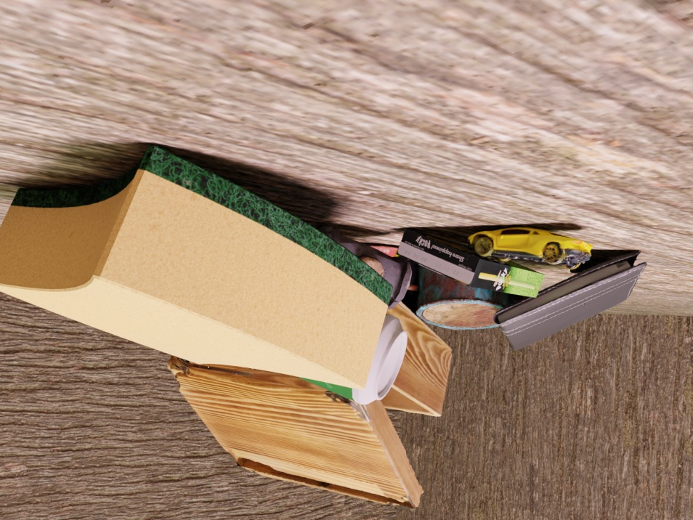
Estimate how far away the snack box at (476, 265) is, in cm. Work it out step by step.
Edges: (400, 244), (538, 291)
True size: about 13.9 cm
Size in the image = sqrt((538 - 400)^2 + (291 - 244)^2) = 146 px
Focal length: about 670 px
Depth = focal length * true size / size in the image = 670 * 13.9 / 146 = 63.8 cm
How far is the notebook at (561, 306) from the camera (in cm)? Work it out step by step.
Edges: (505, 337), (639, 252)
True size: about 18.2 cm
Size in the image = sqrt((639 - 505)^2 + (337 - 252)^2) = 159 px
Depth = focal length * true size / size in the image = 670 * 18.2 / 159 = 76.7 cm
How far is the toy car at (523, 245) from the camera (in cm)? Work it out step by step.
Edges: (467, 237), (591, 253)
True size: about 10.5 cm
Size in the image = sqrt((591 - 467)^2 + (253 - 237)^2) = 125 px
Depth = focal length * true size / size in the image = 670 * 10.5 / 125 = 56.3 cm
